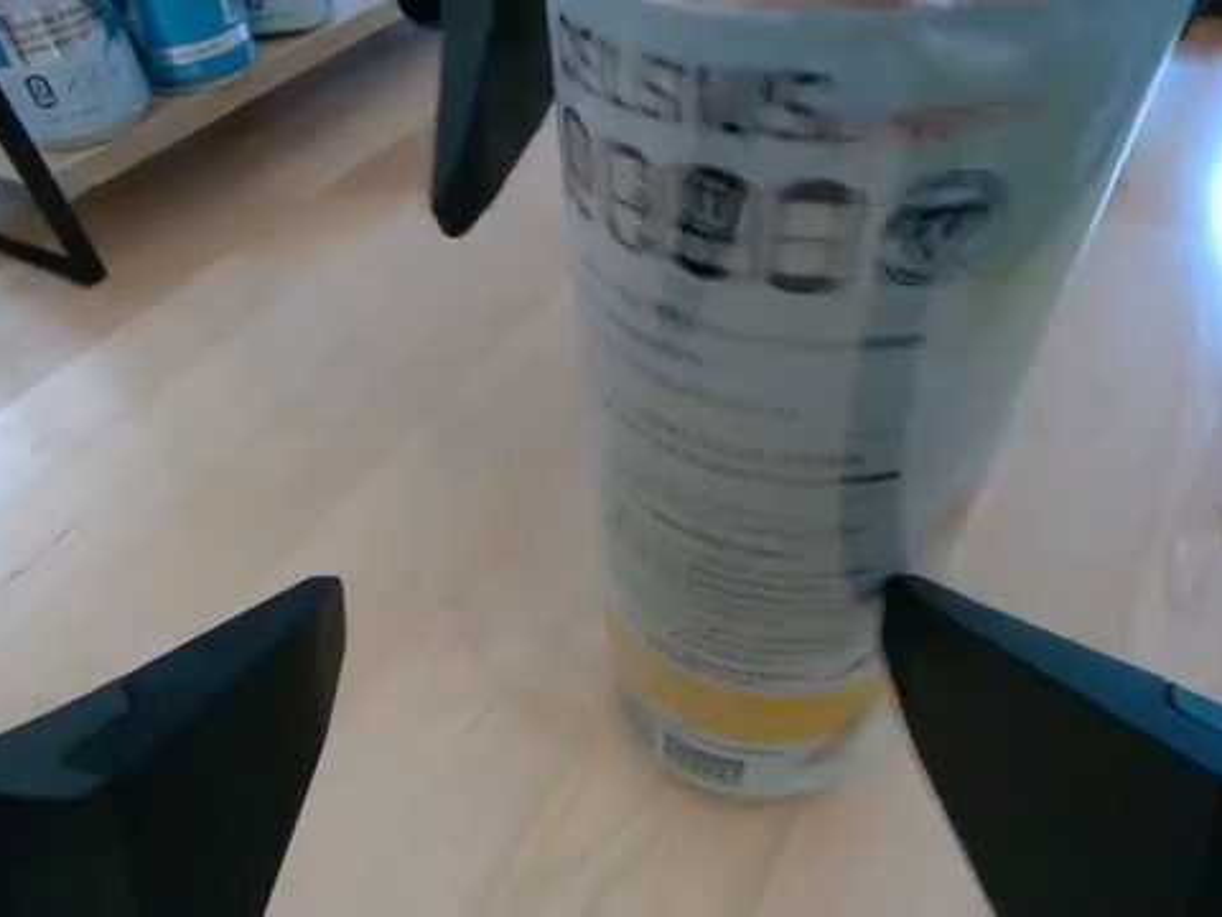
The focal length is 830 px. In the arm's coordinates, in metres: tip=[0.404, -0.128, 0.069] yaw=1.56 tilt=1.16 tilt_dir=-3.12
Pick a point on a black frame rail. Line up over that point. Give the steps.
Black frame rail: at (75, 263)
Where the gripper would land: (604, 843)
Offset right in the image ≈ -0.196 m
Offset up in the image ≈ 0.225 m
Image right, in the arm's axes = (cos(yaw), sin(yaw)) = (cos(1.56), sin(1.56)) = (0.011, 1.000)
Image up, in the arm's axes = (-sin(yaw), cos(yaw)) = (-1.000, 0.011)
Move = offset right · image right + offset up · image up = -0.196 · (0.011, 1.000) + 0.225 · (-1.000, 0.011) = (-0.227, -0.194) m
New position = tip + move = (0.404, -0.128) + (-0.227, -0.194) = (0.177, -0.322) m
Distance to move = √((-0.227)² + (-0.194)²) = 0.299 m
Lined up before the move (within 0.02 m)? 0.299 ≥ 0.02, so no
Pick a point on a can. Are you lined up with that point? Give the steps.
Can: at (194, 39)
Where the gripper would land: (604, 843)
Offset right in the image ≈ -0.150 m
Offset up in the image ≈ 0.299 m
Image right, in the arm's axes = (cos(yaw), sin(yaw)) = (cos(1.56), sin(1.56)) = (0.011, 1.000)
Image up, in the arm's axes = (-sin(yaw), cos(yaw)) = (-1.000, 0.011)
Move = offset right · image right + offset up · image up = -0.150 · (0.011, 1.000) + 0.299 · (-1.000, 0.011) = (-0.301, -0.147) m
New position = tip + move = (0.404, -0.128) + (-0.301, -0.147) = (0.103, -0.275) m
Distance to move = √((-0.301)² + (-0.147)²) = 0.335 m
Lined up (within 0.02 m)? 0.335 ≥ 0.02, so no
